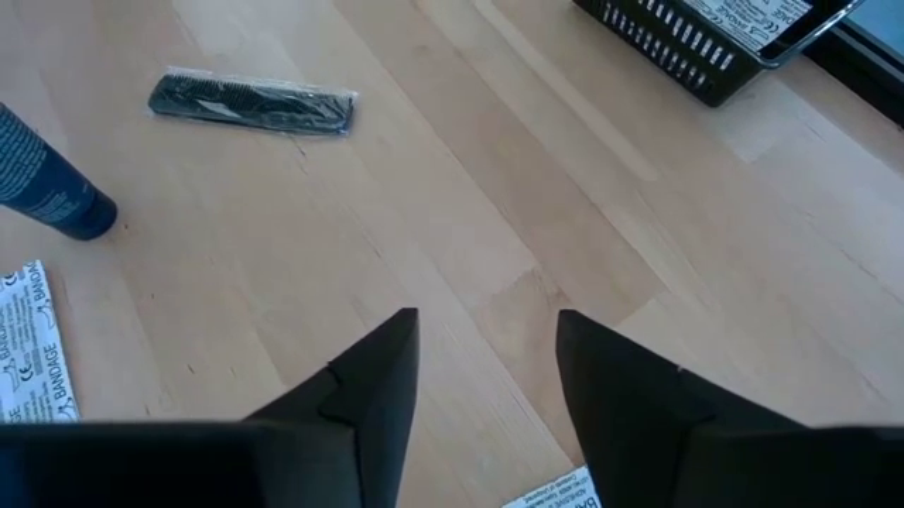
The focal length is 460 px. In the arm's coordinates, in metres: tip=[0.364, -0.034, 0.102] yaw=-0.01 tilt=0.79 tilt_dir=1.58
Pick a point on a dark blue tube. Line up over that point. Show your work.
Dark blue tube: at (48, 192)
Spot straight below the gripper: (478, 395)
Offset right in the picture ≈ -0.201 m
Offset up in the picture ≈ 0.086 m
Picture right, in the arm's axes = (cos(yaw), sin(yaw)) = (cos(-0.01), sin(-0.01)) = (1.000, -0.010)
Picture up, in the arm's axes = (-sin(yaw), cos(yaw)) = (0.010, 1.000)
Move = offset right × picture right + offset up × picture up = -0.201 × (1.000, -0.010) + 0.086 × (0.010, 1.000) = (-0.200, 0.088) m
New position = tip + move = (0.364, -0.034) + (-0.200, 0.088) = (0.164, 0.054) m
Length of the move = √((-0.200)² + 0.088²) = 0.219 m
Lined up before the move (within 0.02 m)? 0.219 ≥ 0.02, so no
